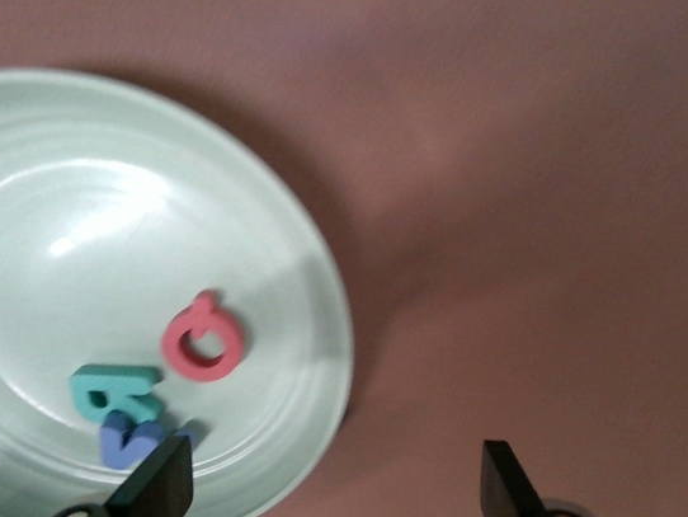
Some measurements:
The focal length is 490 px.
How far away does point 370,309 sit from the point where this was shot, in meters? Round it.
0.21 m
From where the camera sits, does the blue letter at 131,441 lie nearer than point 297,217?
no
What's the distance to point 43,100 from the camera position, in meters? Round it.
0.17 m
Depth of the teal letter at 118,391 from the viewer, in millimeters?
212 mm
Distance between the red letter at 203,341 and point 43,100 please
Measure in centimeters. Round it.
10 cm
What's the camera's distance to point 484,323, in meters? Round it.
0.22 m
